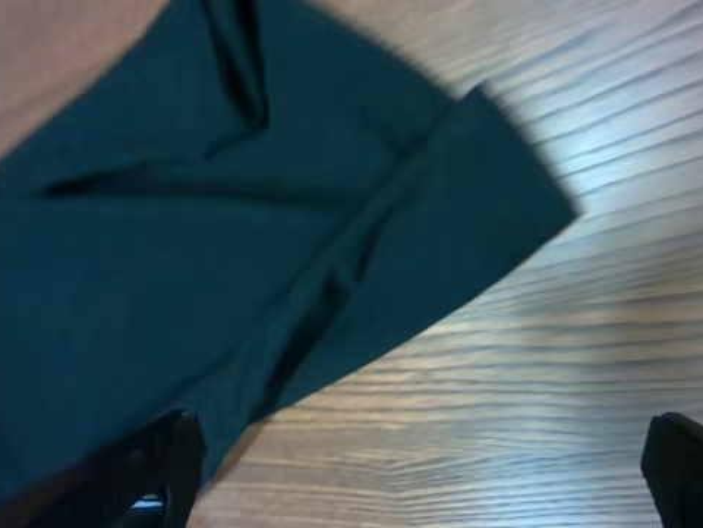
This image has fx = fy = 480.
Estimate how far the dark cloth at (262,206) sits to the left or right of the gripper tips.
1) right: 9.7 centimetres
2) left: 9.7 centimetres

2

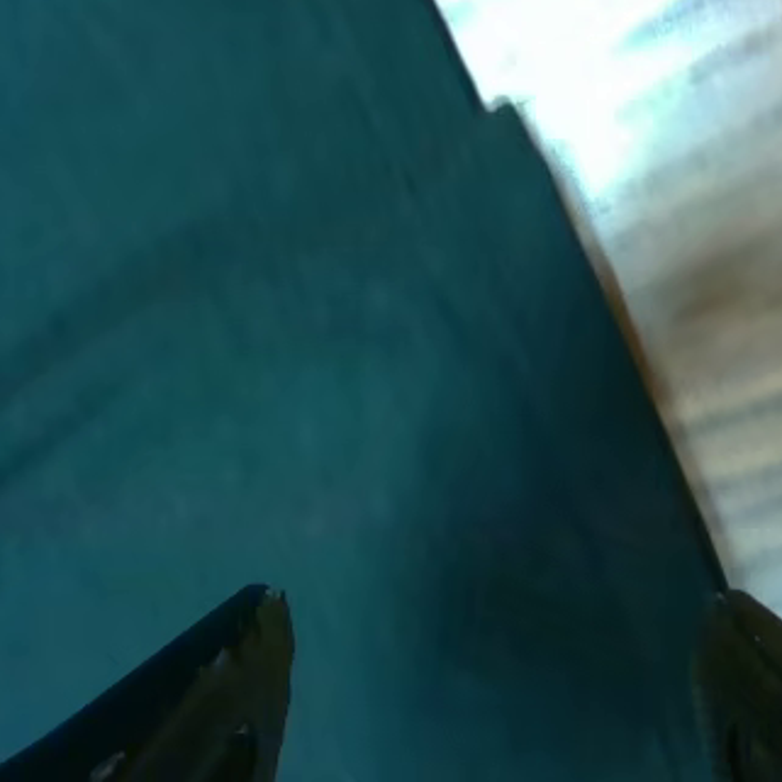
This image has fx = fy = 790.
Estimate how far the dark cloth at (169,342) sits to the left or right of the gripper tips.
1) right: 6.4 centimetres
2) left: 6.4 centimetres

2

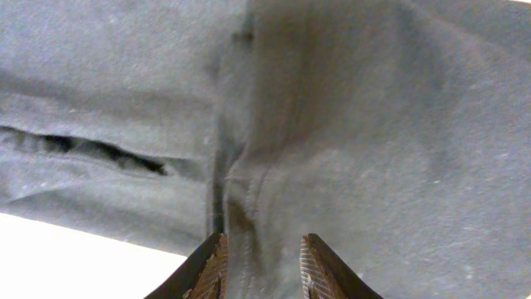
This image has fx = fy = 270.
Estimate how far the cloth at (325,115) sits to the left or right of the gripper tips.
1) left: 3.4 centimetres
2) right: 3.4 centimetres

2

